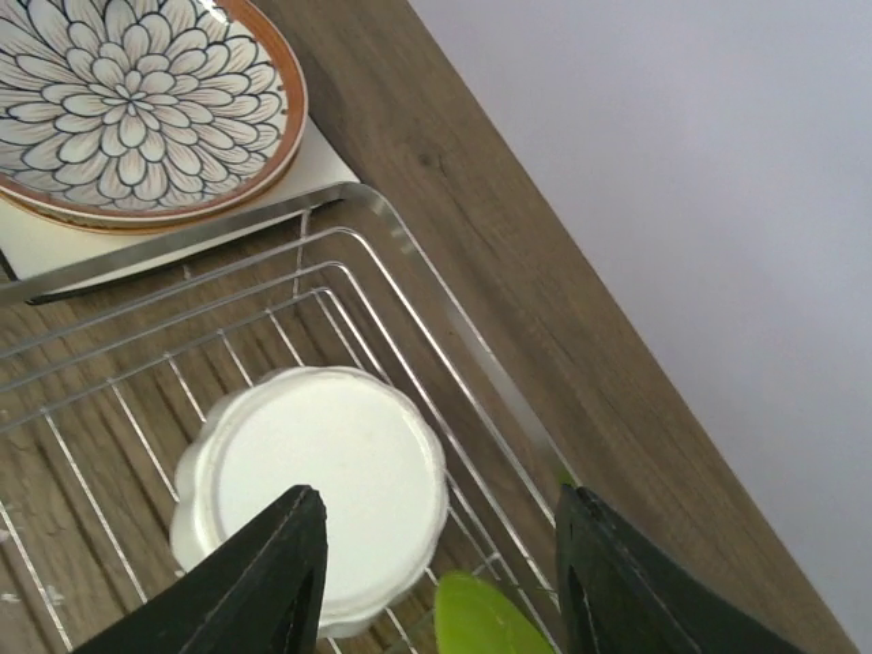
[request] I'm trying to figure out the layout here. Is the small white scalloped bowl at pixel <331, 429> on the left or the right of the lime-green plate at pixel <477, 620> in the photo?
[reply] Left.
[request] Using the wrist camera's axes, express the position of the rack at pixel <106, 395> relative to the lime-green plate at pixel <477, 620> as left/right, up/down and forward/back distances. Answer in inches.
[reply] 7.8 in to the left, 3.5 in up, 2.3 in forward.
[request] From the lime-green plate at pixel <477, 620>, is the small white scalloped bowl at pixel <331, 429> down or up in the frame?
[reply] Up.
